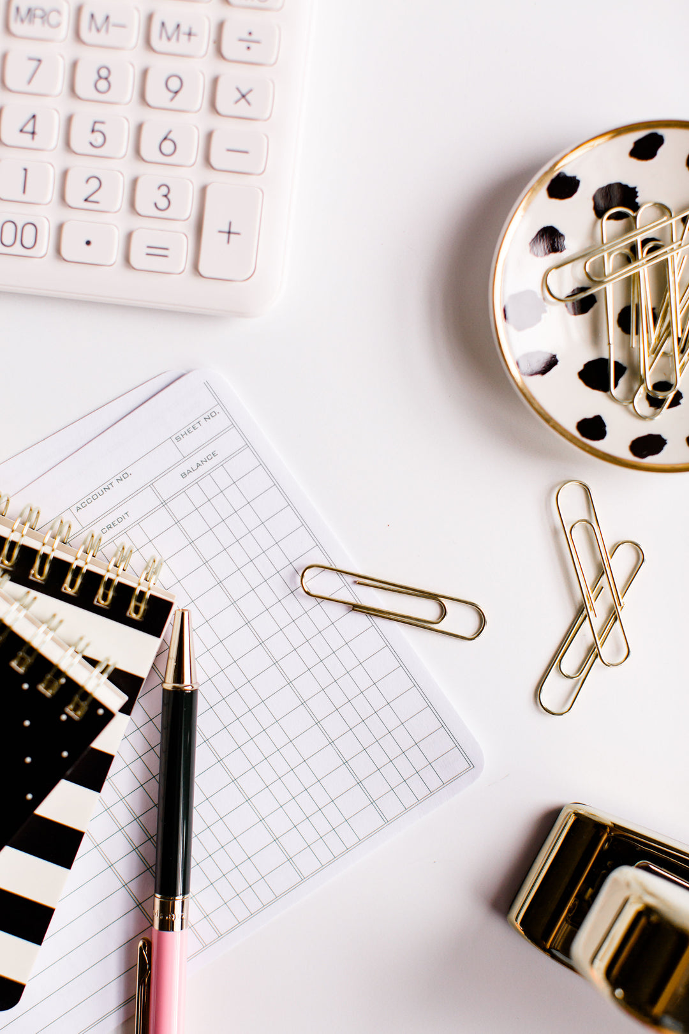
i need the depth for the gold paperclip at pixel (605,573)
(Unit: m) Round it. 0.24 metres
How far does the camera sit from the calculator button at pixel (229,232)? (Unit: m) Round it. 0.21 metres
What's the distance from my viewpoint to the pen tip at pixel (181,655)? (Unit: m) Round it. 0.22 metres
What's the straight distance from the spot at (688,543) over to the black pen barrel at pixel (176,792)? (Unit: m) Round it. 0.15 metres
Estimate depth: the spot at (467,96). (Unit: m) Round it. 0.23 metres
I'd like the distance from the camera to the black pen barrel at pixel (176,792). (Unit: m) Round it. 0.22 metres
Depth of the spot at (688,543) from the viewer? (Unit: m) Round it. 0.24 metres
